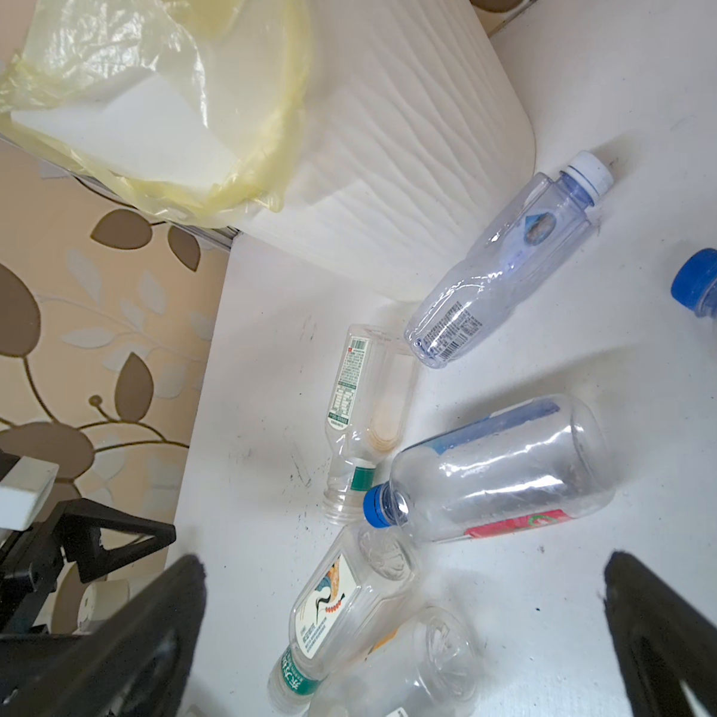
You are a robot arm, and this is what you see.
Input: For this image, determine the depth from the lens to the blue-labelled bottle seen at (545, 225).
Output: about 28 centimetres
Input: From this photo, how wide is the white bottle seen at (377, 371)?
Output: about 7 centimetres
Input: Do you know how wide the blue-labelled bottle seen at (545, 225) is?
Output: about 6 centimetres
